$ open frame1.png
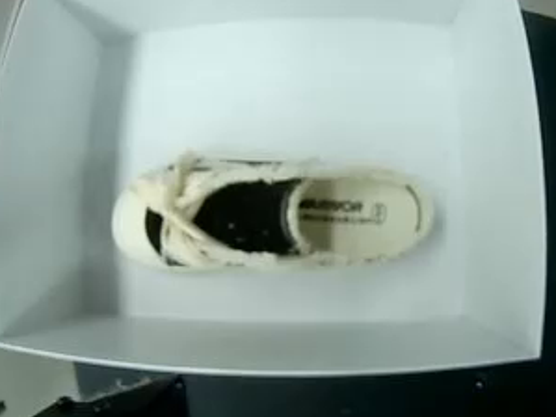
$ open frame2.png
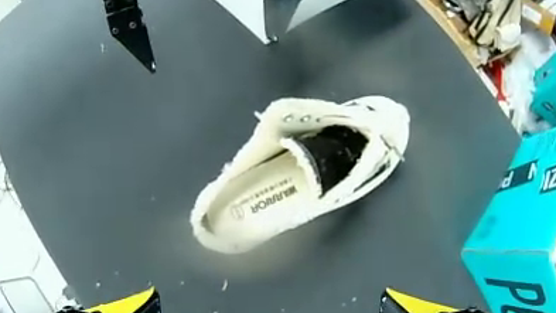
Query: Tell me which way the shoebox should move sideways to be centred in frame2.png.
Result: Left
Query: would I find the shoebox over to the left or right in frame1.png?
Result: Left
